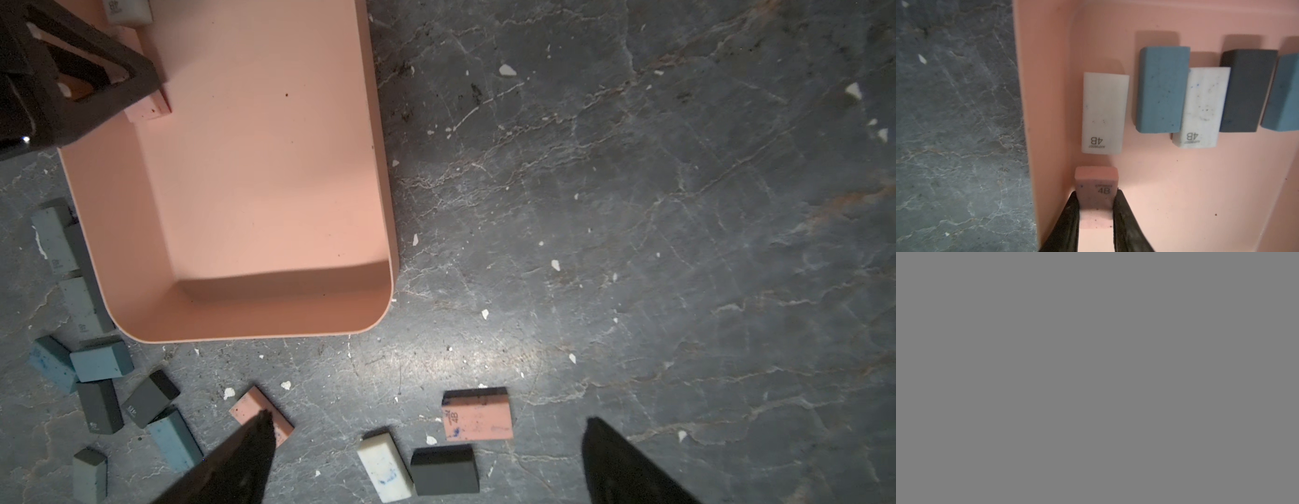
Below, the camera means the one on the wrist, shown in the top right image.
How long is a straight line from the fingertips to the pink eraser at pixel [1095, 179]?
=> The gap is 0.026 m.
